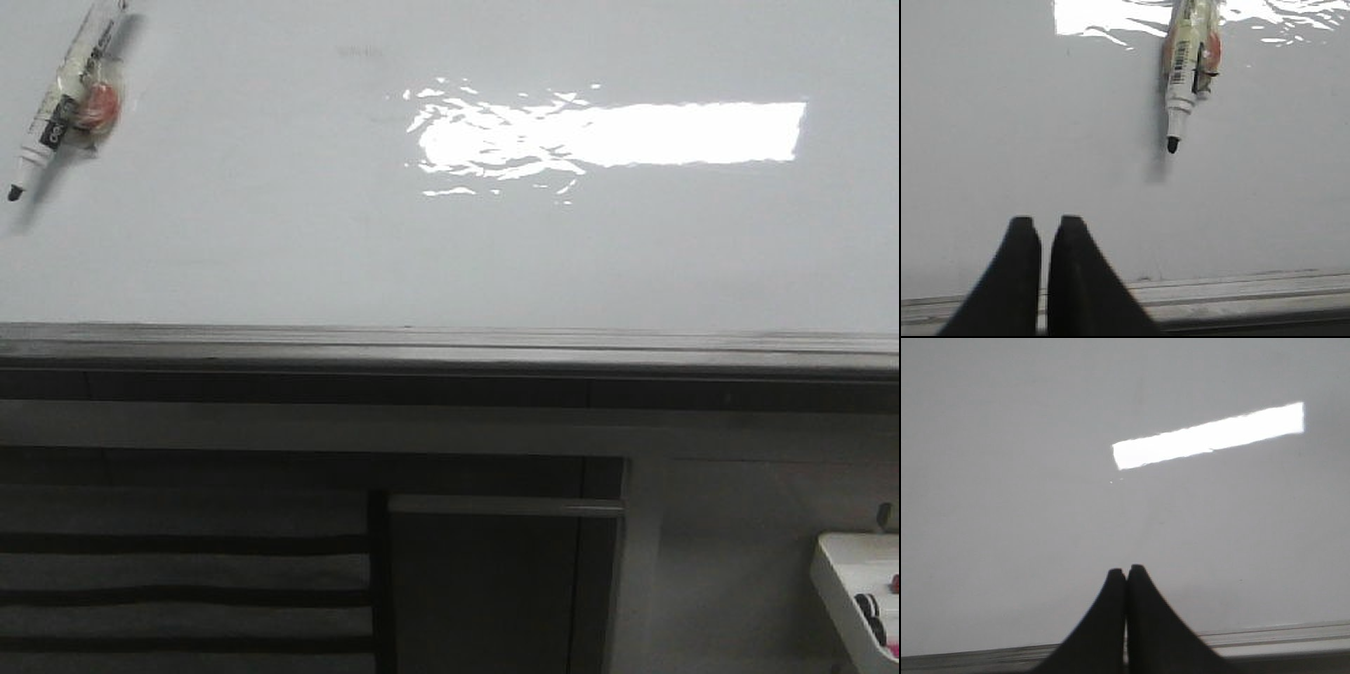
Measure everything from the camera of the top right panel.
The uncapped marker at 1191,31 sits 21 centimeters from the gripper's fingertips.
